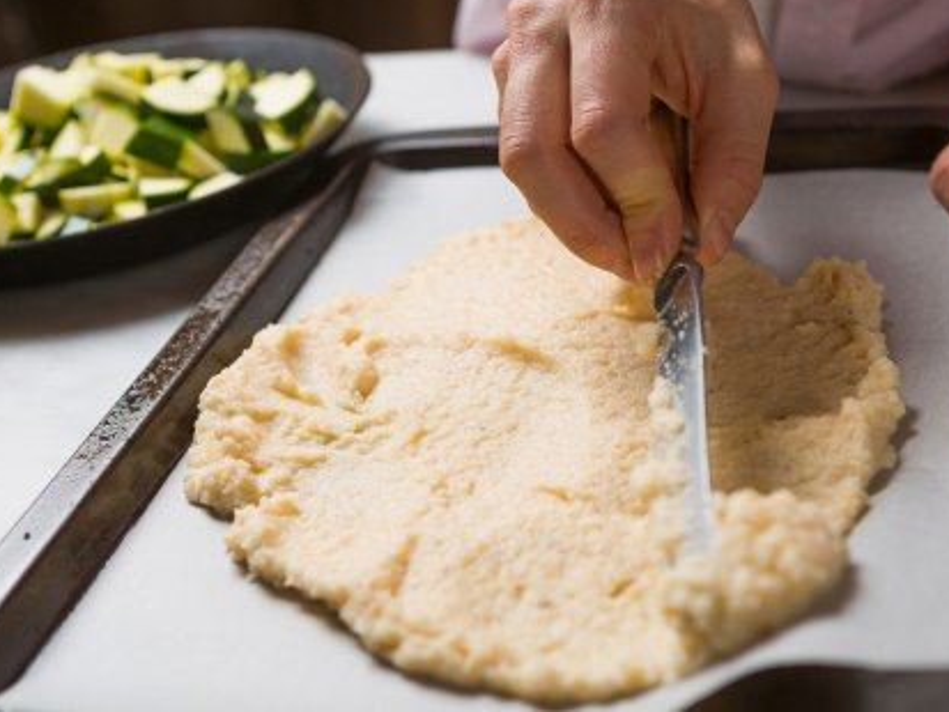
Operator: open gripper how much for the metal utensil in centimeters? Return JSON.
Robot: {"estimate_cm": 1.7}
